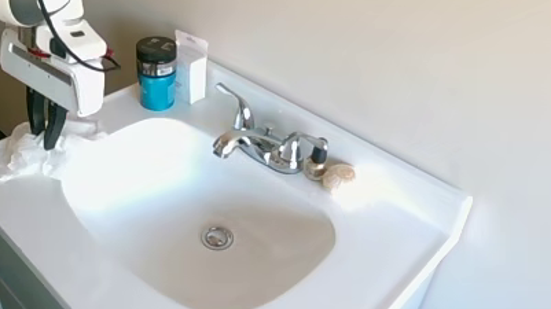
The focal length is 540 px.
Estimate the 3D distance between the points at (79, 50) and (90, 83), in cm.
4.8
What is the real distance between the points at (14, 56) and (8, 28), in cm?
4.3
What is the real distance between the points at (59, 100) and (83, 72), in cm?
7.2
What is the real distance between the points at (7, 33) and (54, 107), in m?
0.134
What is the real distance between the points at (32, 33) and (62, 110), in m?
0.126
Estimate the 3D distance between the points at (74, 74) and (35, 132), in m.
0.178
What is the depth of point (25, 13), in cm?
62.8
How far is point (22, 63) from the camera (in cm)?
80.4
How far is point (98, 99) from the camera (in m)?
0.755
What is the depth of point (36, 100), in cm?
82.5
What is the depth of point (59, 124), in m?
0.812
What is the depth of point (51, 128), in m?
0.812
